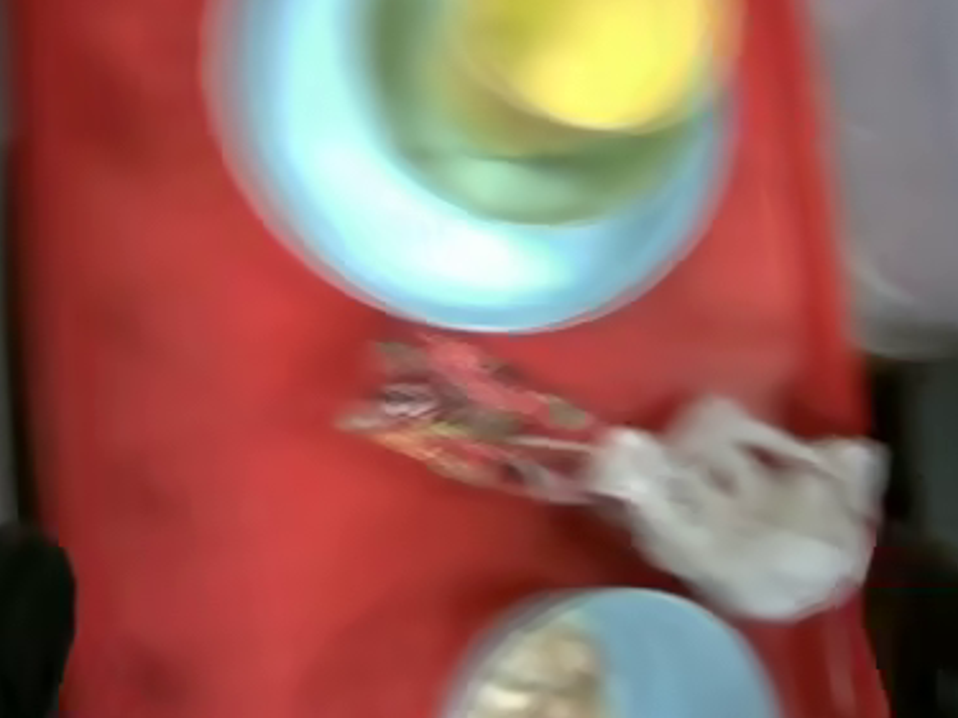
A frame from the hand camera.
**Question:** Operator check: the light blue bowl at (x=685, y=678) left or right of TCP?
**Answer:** right

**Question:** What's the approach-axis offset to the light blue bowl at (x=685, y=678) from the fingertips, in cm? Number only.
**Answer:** 13.9

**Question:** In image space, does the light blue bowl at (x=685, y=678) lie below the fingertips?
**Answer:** yes

